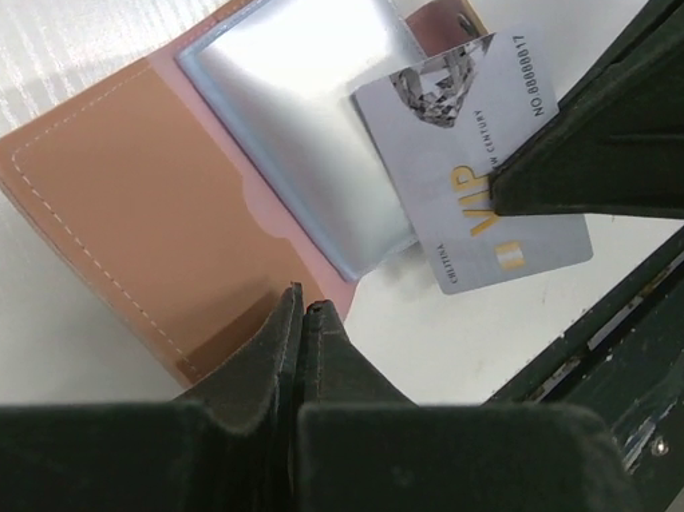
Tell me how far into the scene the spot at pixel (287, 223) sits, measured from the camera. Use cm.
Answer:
16.2 cm
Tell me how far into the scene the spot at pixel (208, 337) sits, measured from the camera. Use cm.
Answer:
13.7 cm
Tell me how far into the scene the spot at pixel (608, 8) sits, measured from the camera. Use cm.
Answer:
26.3 cm
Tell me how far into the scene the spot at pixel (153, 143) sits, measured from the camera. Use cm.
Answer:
13.3 cm
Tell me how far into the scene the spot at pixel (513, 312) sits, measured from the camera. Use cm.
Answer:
24.5 cm
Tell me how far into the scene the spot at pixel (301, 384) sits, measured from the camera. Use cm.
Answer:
8.6 cm
